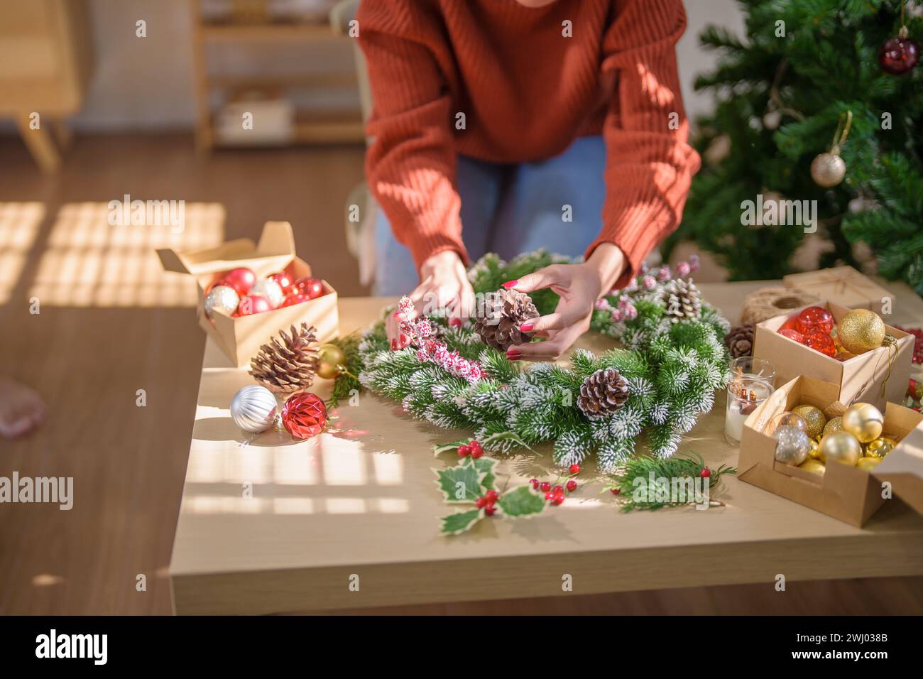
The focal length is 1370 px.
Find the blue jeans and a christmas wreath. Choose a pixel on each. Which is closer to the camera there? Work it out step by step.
Blue jeans: at (511, 212), depth ≈ 181.3 cm
Christmas wreath: at (553, 392), depth ≈ 135.4 cm
Depths: 135.4 < 181.3
Closer to the camera: christmas wreath
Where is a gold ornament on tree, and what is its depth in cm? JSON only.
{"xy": [831, 159], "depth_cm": 165.6}
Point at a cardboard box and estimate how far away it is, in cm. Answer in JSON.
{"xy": [262, 264], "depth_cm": 155.1}
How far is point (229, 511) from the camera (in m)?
1.281
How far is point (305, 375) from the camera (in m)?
1.439
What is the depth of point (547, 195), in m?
1.777
